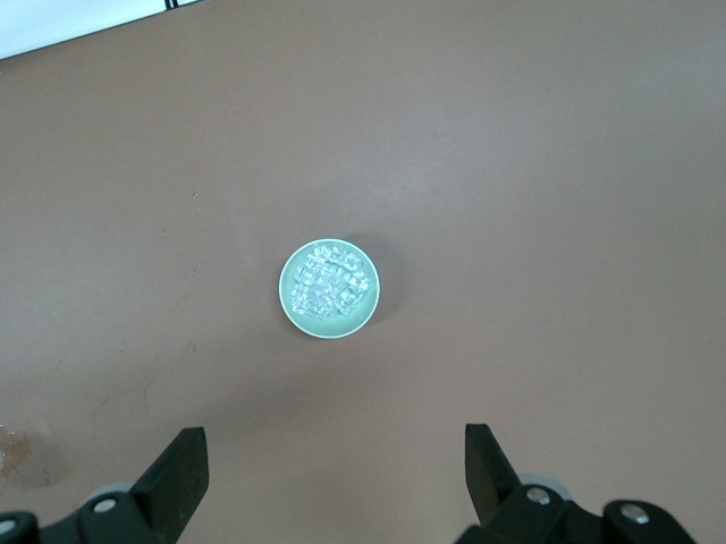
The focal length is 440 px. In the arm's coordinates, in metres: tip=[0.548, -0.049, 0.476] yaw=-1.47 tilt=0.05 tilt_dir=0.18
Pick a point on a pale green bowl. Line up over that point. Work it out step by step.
Pale green bowl: at (338, 325)
Where the gripper would land: (356, 295)
Gap right in the picture: about -0.025 m
Gap up in the picture: about -0.042 m
Picture right, in the arm's axes = (cos(yaw), sin(yaw)) = (cos(-1.47), sin(-1.47)) = (0.101, -0.995)
Picture up, in the arm's axes = (-sin(yaw), cos(yaw)) = (0.995, 0.101)
Move = gap right * picture right + gap up * picture up = -0.025 * (0.101, -0.995) + (-0.042) * (0.995, 0.101) = (-0.044, 0.021) m
New position = tip + move = (0.548, -0.049) + (-0.044, 0.021) = (0.504, -0.028) m
Length of the move = sqrt((-0.044)^2 + 0.021^2) = 0.049 m
Lined up before the move (within 0.02 m)? 0.049 >= 0.02, so no
